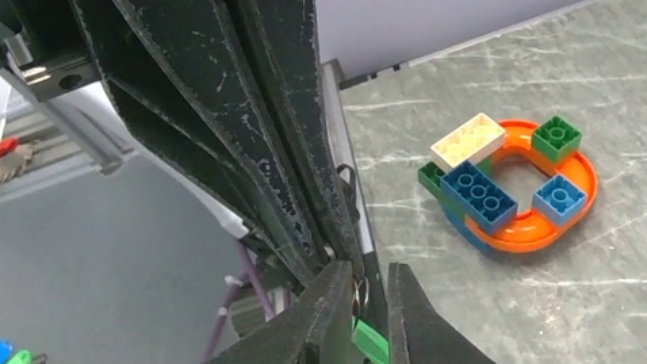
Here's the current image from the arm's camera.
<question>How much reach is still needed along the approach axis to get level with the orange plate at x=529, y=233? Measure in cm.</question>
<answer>22.2 cm</answer>
